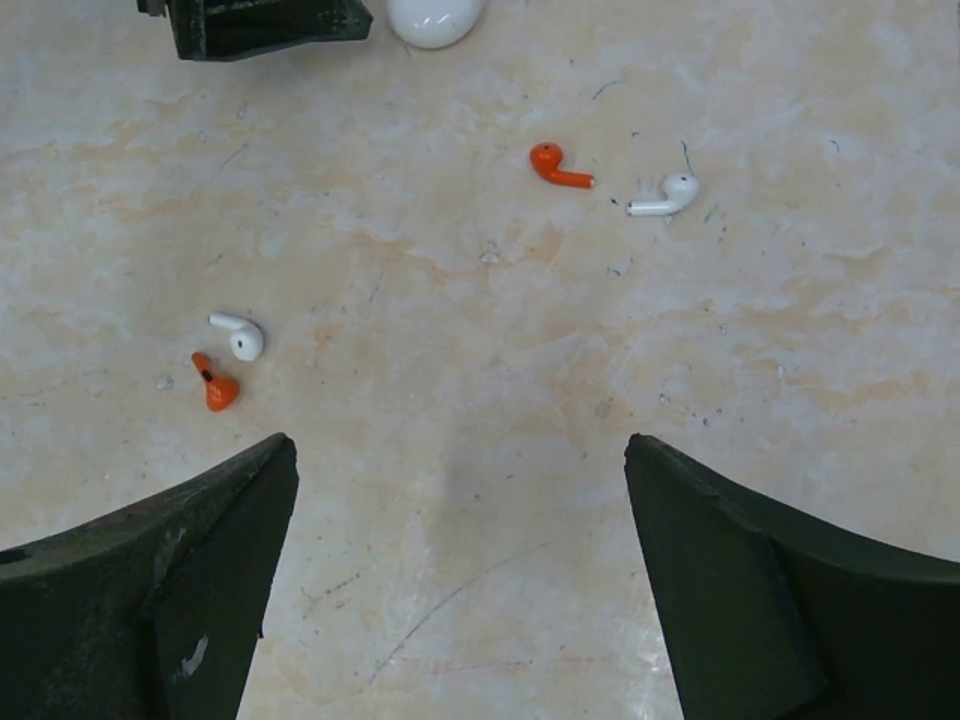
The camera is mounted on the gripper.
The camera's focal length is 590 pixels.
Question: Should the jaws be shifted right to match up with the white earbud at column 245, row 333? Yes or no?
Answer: no

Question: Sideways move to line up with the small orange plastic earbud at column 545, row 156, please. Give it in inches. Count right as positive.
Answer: 1.4

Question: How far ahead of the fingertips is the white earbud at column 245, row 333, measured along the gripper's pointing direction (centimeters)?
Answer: 10.8

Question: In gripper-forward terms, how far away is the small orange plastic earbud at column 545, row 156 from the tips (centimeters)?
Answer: 16.8

